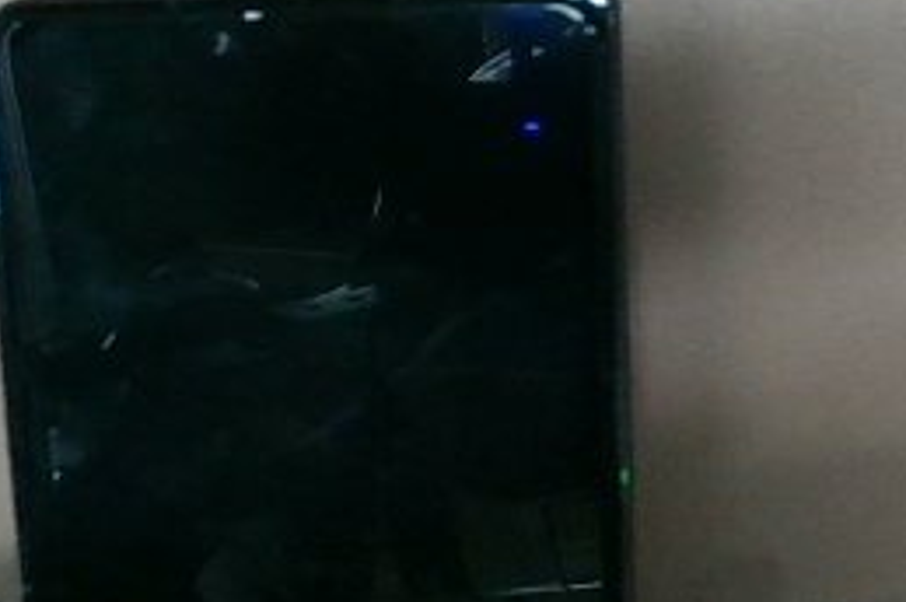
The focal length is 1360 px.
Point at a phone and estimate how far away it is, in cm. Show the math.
Location: (309, 222)
Edge pixels: (14, 481), (626, 465)
Size in the image = √((626 - 14)² + (481 - 465)²) = 612 px
Physical size ≈ 6.3 cm
Depth = focal length × physical size / size in the image = 1360 × 6.3 / 612 = 14.0 cm
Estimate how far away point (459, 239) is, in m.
0.136
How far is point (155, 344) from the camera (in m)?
0.137
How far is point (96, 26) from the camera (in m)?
0.132
